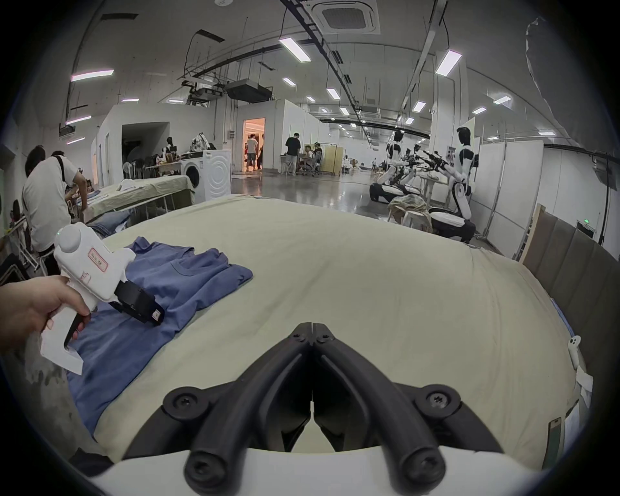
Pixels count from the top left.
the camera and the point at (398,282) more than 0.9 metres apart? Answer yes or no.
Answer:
no
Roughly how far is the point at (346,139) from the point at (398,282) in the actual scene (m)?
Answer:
7.83 metres
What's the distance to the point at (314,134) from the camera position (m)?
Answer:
6.83 metres
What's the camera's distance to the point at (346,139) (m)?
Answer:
6.64 metres
